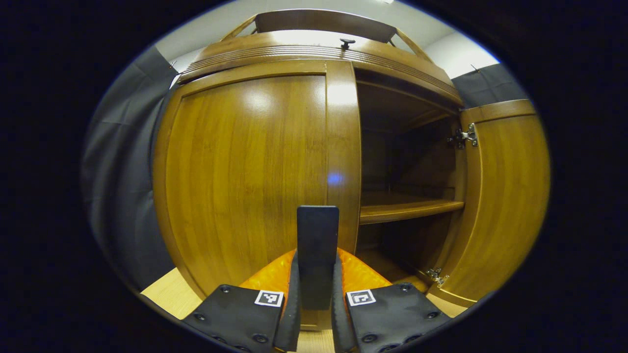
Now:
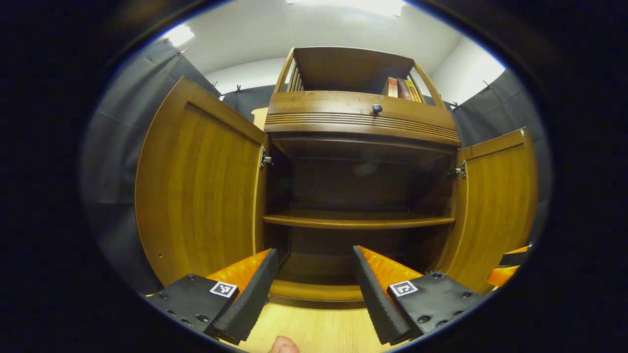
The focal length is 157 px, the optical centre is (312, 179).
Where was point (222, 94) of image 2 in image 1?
[180, 70]
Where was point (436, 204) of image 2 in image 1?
[431, 182]
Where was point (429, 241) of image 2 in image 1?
[424, 234]
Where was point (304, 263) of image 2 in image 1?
hidden
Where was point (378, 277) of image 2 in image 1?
on the gripper
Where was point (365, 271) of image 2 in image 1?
on the gripper
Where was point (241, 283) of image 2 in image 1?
on the gripper
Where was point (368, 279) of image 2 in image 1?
on the gripper
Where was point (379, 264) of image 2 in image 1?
on the gripper
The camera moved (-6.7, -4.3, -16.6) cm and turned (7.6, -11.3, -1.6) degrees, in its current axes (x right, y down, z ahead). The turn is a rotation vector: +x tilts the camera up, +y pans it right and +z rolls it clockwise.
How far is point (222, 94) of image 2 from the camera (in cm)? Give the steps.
Match in image 1: (180, 70)
Lens distortion: too large to triangulate
Estimated depth: about 104.6 cm
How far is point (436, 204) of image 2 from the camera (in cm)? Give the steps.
Match in image 1: (431, 182)
Lens distortion: too large to triangulate
Estimated depth: about 42.7 cm
